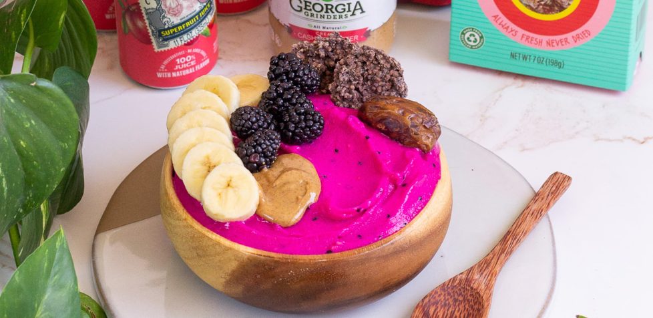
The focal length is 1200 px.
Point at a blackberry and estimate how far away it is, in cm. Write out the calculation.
Position in the image: (283, 99)
Opposite edges: (261, 99), (310, 100)
Span in the image = √((310 - 261)² + (100 - 99)²) = 49 px
True span ≈ 2.6 cm
Depth = focal length · true span / span in the image = 1200 · 2.6 / 49 = 63.7 cm
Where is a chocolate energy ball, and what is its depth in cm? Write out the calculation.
Position in the image: (366, 78)
Opposite edges: (329, 87), (402, 69)
Span in the image = √((402 - 329)² + (87 - 69)²) = 75 px
True span ≈ 4.2 cm
Depth = focal length · true span / span in the image = 1200 · 4.2 / 75 = 67.2 cm
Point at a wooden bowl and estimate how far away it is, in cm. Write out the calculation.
Position in the image: (307, 270)
Opposite edges: (183, 258), (431, 258)
Span in the image = 431 - 183 = 248 px
True span ≈ 12.3 cm
Depth = focal length · true span / span in the image = 1200 · 12.3 / 248 = 59.5 cm
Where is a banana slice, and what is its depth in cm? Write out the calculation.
Position in the image: (204, 164)
Opposite edges: (183, 184), (224, 145)
Span in the image = √((224 - 183)² + (184 - 145)²) = 57 px
True span ≈ 2.8 cm
Depth = focal length · true span / span in the image = 1200 · 2.8 / 57 = 58.9 cm
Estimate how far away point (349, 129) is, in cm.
64.3
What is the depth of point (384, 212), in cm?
60.4
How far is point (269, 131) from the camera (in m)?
0.62
